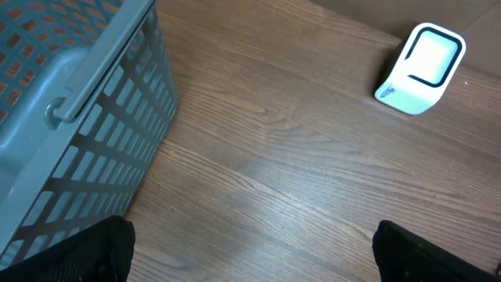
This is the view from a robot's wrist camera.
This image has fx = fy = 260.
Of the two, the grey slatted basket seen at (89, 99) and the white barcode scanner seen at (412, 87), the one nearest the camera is the grey slatted basket.
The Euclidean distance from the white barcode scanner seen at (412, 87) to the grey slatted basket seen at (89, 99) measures forty-five centimetres.
